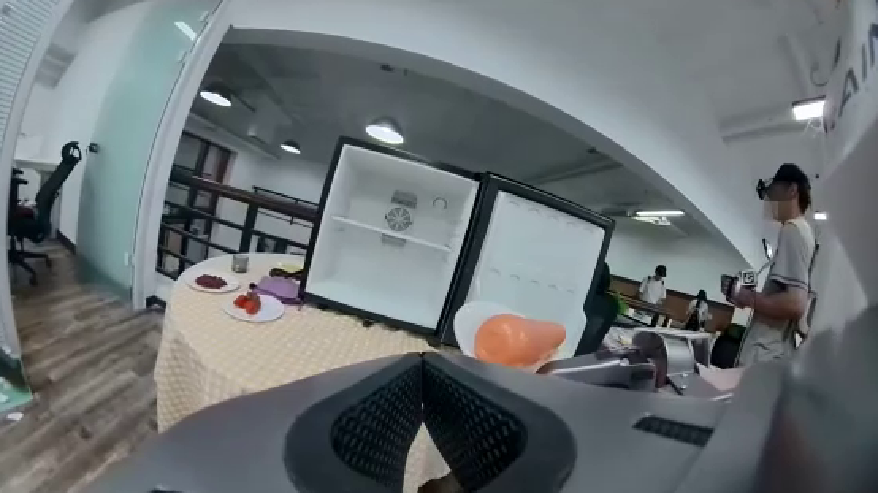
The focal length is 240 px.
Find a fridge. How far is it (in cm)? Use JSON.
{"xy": [417, 224], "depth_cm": 77.9}
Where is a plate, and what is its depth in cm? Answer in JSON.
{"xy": [273, 308], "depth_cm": 50.2}
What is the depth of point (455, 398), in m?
0.080
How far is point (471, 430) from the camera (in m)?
0.071
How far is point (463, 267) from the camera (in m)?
0.553
